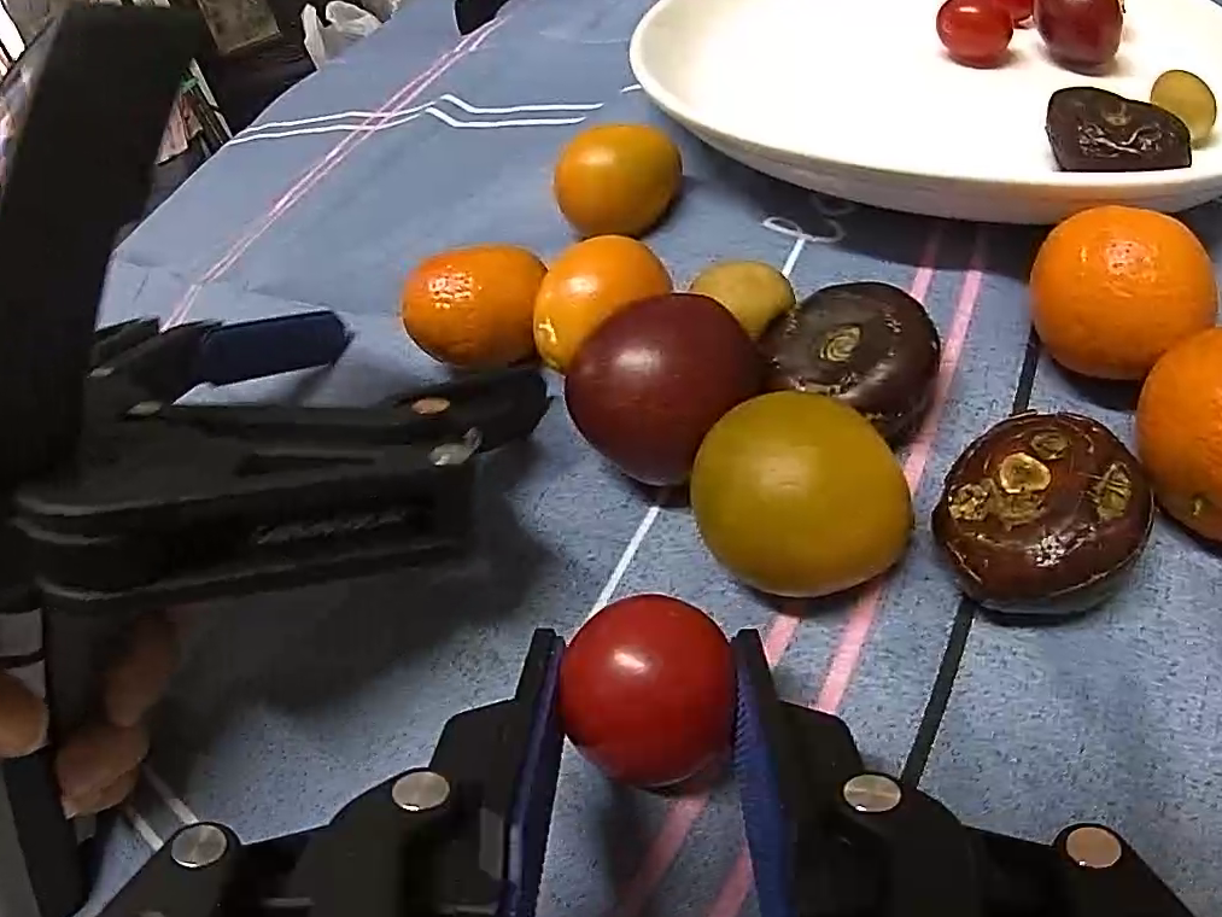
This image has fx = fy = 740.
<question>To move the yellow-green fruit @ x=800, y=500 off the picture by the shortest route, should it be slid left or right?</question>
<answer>Right</answer>
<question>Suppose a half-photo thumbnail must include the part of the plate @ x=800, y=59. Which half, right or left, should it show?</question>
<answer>Right</answer>
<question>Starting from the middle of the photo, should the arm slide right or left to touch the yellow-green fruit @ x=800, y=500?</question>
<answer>Right</answer>
